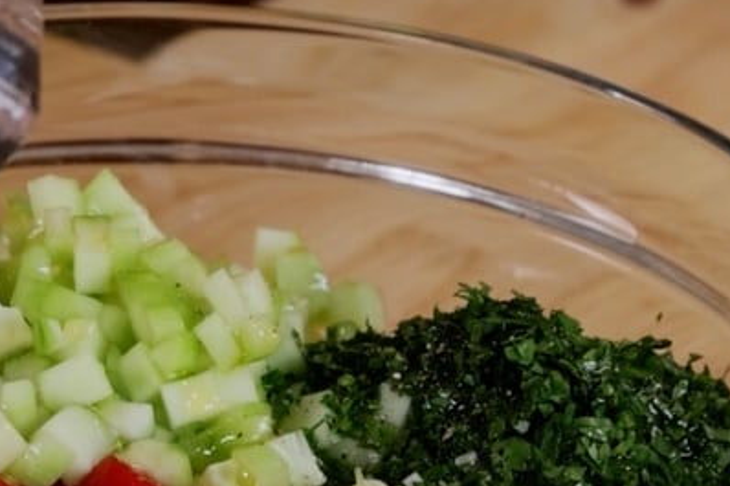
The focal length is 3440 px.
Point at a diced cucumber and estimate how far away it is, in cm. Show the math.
Pixel: (63, 448)
Edge pixels: (13, 477), (105, 424)
Apparent size = √((105 - 13)² + (477 - 424)²) = 106 px
Physical size ≈ 1.7 cm
Depth = focal length × physical size / apparent size = 3440 × 1.7 / 106 = 55.2 cm
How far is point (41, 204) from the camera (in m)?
0.58
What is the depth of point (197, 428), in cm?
55.3
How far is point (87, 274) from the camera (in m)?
0.56
